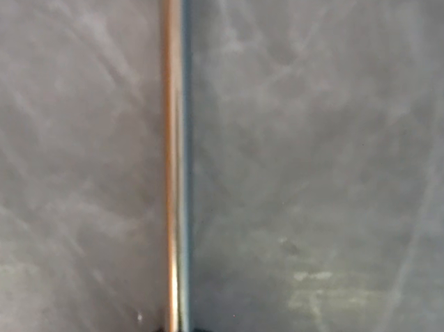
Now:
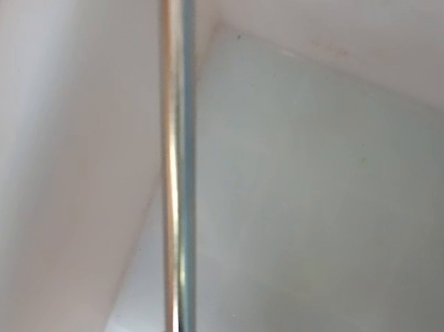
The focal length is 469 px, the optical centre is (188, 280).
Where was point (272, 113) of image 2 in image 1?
out of view
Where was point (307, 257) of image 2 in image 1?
out of view
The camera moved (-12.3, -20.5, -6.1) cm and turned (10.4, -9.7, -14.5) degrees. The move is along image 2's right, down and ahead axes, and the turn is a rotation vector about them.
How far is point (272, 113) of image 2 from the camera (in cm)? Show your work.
Match in image 1: out of view, so can't triangulate
Depth ≈ 13.2 cm
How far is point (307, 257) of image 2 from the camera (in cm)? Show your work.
Match in image 1: out of view, so can't triangulate
Depth ≈ 13.4 cm
